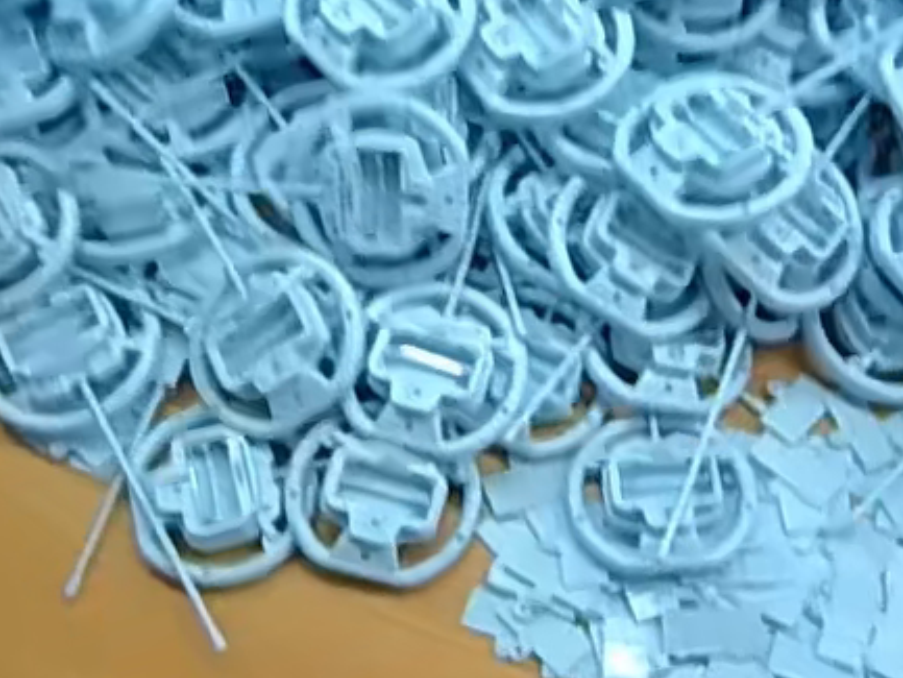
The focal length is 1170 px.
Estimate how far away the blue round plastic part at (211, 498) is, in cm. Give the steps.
Endpoints: (202, 408), (202, 591)
True size ~ 10.0 cm
Apparent size = 591 - 408 = 183 px
Distance = focal length * true size / apparent size = 1170 * 10.0 / 183 = 63.9 cm
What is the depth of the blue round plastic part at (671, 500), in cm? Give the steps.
Endpoints: (564, 500), (754, 500)
True size ~ 10.5 cm
Apparent size = 754 - 564 = 190 px
Distance = focal length * true size / apparent size = 1170 * 10.5 / 190 = 64.7 cm
